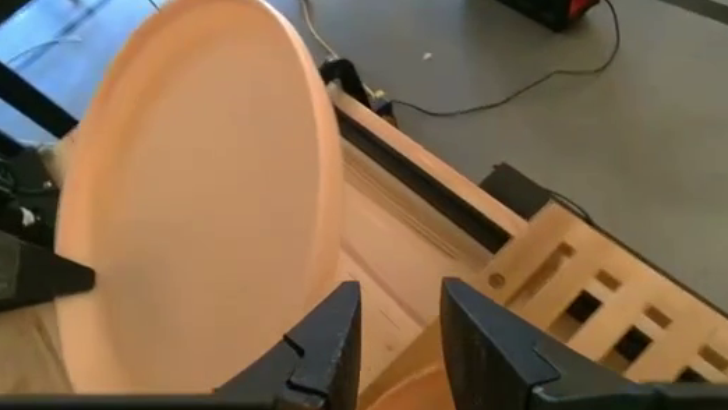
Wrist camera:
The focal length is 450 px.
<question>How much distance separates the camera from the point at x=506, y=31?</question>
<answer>1652 millimeters.</answer>
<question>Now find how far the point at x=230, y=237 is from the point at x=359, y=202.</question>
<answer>314 millimeters.</answer>
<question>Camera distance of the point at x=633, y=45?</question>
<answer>1494 millimeters.</answer>
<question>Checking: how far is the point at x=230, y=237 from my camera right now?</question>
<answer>181 millimeters.</answer>
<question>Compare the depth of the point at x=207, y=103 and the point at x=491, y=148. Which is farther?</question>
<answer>The point at x=491, y=148.</answer>
